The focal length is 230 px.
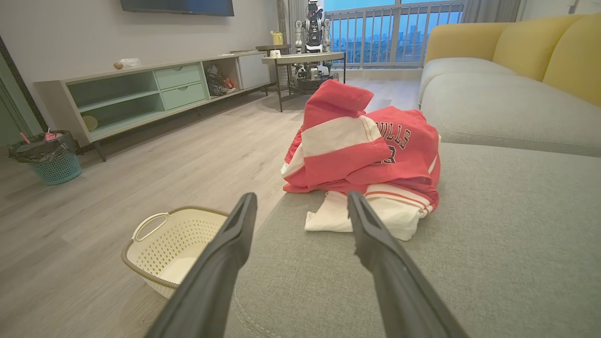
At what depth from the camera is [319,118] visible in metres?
0.29

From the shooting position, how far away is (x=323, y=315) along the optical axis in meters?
0.21

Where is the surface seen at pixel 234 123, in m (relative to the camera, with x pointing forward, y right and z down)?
(1.988, -0.550, -0.332)

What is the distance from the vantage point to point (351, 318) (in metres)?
0.21

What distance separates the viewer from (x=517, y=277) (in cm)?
20.5

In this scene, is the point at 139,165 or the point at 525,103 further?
the point at 139,165

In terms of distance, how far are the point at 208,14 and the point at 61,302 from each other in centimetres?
235.9

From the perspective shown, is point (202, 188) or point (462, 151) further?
point (202, 188)

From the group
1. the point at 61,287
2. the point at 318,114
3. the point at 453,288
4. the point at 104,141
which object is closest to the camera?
the point at 453,288

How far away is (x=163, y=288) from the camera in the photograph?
0.50 metres

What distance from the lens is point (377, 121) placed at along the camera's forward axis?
0.30 m

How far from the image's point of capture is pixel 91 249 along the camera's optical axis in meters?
0.80

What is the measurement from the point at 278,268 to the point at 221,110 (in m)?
2.36

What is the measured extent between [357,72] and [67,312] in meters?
3.74

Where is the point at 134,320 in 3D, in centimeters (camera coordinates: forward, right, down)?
(56.8, -42.1, 40.7)

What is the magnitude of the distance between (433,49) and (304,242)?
270.4cm

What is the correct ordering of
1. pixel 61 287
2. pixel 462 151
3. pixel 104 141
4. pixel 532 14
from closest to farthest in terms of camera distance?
pixel 462 151, pixel 61 287, pixel 104 141, pixel 532 14

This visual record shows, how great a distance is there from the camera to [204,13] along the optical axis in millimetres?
2111

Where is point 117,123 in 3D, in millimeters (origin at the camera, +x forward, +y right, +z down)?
(1579, -1260, -269)

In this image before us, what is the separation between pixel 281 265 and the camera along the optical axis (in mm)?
261

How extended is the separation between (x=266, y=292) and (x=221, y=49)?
8.825 feet

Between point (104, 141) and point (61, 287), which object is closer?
point (61, 287)

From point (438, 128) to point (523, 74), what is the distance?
1285 mm
